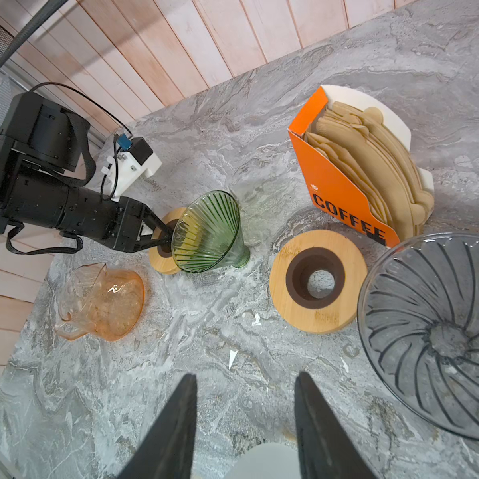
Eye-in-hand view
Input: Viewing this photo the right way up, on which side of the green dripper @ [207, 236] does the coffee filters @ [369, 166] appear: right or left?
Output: right
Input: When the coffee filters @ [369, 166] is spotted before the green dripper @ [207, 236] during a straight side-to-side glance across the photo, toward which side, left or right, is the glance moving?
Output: left
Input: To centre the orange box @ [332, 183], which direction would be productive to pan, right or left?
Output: right
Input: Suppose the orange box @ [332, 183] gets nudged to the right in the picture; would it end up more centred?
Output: no
